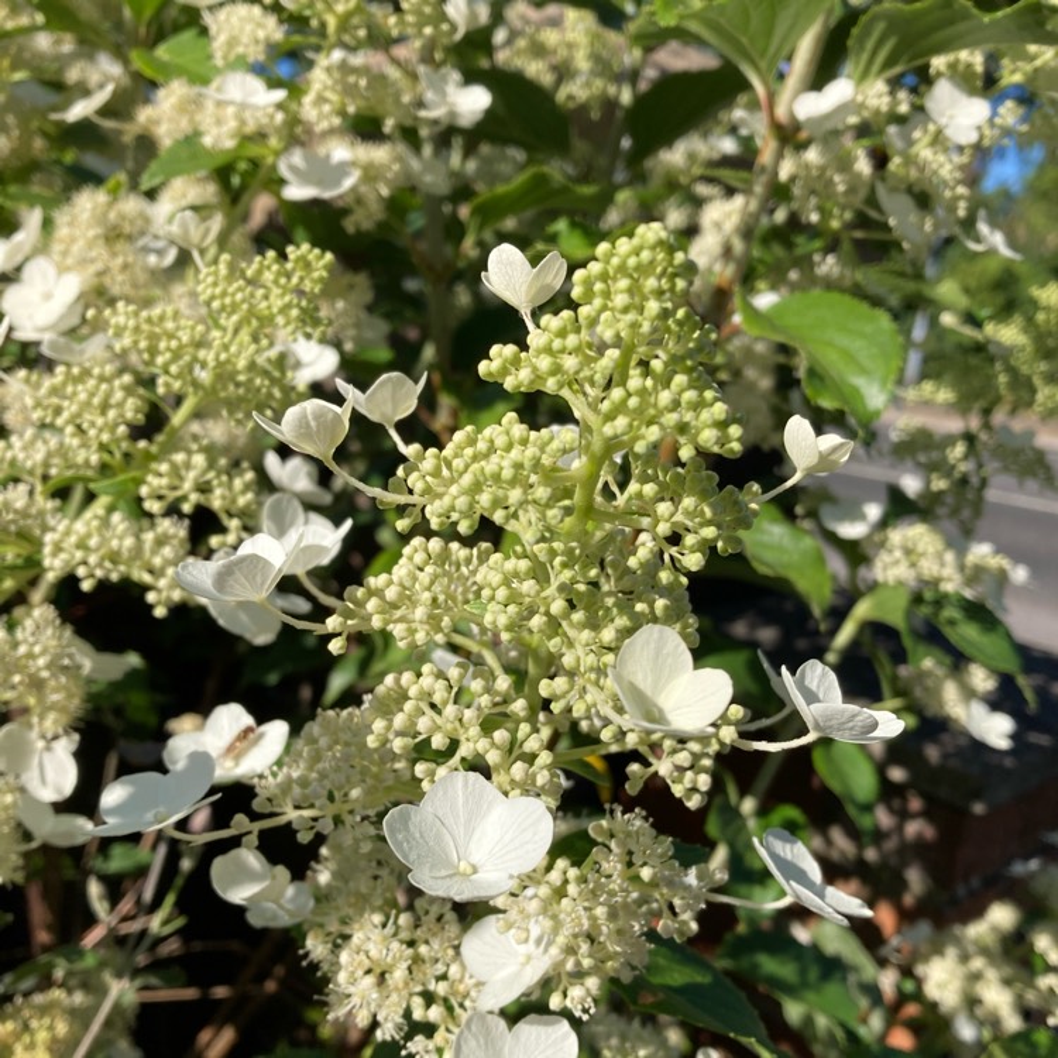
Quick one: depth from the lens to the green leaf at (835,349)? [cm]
Depth: 36.7 centimeters.
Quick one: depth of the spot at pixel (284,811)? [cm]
Depth: 29.9 centimeters.
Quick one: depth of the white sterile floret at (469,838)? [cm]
Depth: 26.1 centimeters.
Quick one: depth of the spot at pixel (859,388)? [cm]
Depth: 35.6 centimeters.
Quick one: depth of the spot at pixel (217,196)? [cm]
Depth: 45.2 centimeters.
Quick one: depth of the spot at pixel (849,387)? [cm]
Depth: 35.7 centimeters.
